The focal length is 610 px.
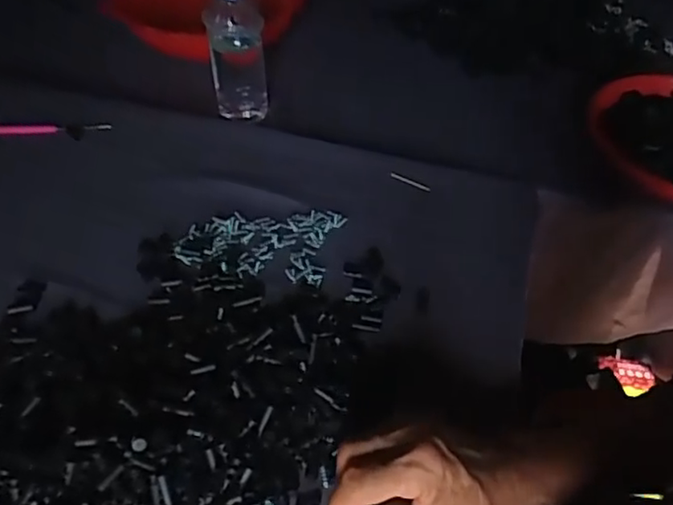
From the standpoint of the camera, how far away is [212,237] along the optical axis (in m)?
0.577

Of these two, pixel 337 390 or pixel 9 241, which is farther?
pixel 9 241

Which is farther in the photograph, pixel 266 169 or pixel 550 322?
pixel 550 322

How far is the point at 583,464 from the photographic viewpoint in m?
0.368

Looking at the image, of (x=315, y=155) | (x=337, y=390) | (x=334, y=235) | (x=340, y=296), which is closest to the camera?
(x=337, y=390)

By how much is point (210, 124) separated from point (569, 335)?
0.529 m

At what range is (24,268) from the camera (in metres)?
0.550

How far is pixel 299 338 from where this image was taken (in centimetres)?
48.8

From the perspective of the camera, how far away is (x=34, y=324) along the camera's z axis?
20.23 inches

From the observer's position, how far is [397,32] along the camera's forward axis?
919 mm

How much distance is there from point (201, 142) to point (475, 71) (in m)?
0.412

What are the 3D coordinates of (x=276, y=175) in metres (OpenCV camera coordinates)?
(-0.060, -0.080, 0.630)

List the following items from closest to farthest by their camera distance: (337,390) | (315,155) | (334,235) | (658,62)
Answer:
(337,390), (334,235), (315,155), (658,62)

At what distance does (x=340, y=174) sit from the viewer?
0.637 metres

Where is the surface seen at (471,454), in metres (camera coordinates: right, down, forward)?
(0.081, 0.119, 0.367)

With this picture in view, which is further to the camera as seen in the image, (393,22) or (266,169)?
(393,22)

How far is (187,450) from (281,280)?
173 mm

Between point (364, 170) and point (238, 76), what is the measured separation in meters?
0.216

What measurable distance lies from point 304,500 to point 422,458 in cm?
11.1

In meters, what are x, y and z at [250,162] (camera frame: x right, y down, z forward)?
(-0.088, -0.095, 0.646)

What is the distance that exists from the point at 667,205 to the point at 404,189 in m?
0.284

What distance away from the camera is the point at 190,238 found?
57.4 centimetres

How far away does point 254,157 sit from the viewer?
65.0 centimetres
